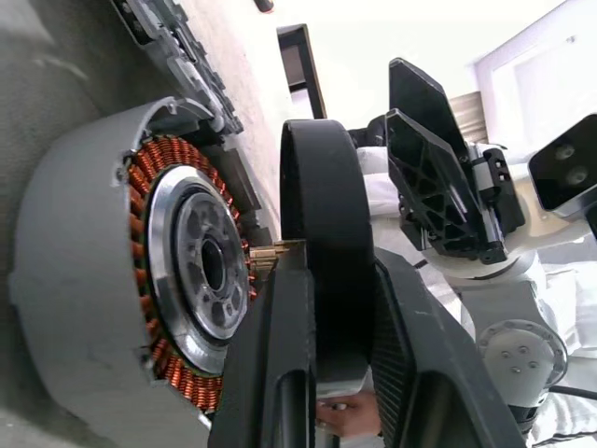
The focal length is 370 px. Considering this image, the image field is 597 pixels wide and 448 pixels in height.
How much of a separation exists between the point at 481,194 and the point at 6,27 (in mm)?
184

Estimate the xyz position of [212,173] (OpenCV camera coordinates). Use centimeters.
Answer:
(-3.2, -2.0, 13.6)

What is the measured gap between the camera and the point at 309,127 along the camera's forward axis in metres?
0.11

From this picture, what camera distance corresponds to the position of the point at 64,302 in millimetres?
71

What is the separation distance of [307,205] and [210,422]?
59mm

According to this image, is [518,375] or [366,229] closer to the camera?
[366,229]

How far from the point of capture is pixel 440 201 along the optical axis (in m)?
0.16

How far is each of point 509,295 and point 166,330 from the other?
0.727ft

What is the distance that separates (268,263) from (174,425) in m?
0.05

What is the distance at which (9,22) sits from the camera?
88 mm

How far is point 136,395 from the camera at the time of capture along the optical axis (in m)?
0.08

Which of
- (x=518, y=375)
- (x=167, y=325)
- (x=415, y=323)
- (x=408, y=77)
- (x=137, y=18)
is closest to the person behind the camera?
(x=415, y=323)

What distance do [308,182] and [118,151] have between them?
0.04 m

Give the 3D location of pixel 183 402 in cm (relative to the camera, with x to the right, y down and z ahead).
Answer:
(-2.6, 3.9, 8.2)

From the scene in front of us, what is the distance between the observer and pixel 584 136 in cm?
16.5

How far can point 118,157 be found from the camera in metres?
0.08

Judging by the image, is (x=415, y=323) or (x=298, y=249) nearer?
(x=415, y=323)

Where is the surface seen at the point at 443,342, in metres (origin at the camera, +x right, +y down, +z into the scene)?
(0.024, 0.019, 0.060)

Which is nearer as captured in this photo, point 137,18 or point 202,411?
point 202,411

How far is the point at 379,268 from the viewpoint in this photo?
8.1 centimetres

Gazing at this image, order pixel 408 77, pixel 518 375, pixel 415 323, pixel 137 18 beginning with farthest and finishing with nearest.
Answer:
pixel 518 375, pixel 408 77, pixel 137 18, pixel 415 323

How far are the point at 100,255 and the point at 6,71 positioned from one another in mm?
53

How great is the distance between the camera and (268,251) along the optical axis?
0.11 metres
